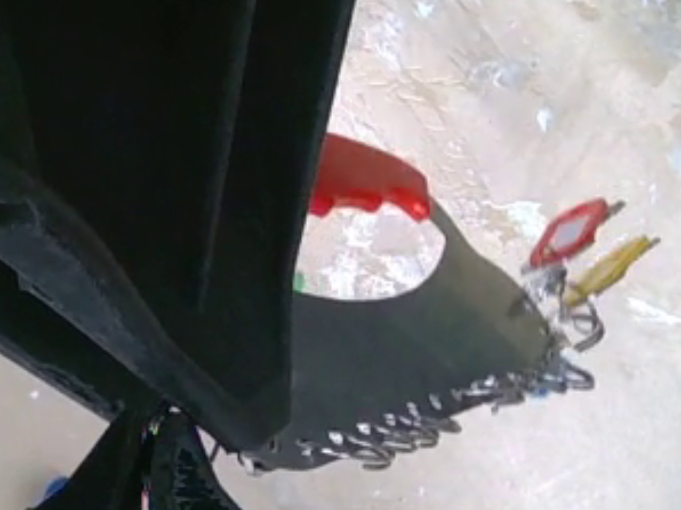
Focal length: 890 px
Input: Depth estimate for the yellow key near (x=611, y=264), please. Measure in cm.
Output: About 43.6 centimetres.
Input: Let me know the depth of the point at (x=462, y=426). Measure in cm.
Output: About 47.7 centimetres.
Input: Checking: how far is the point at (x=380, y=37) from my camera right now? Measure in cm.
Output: About 44.9 centimetres.
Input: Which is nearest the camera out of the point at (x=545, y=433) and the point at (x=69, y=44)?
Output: The point at (x=69, y=44).
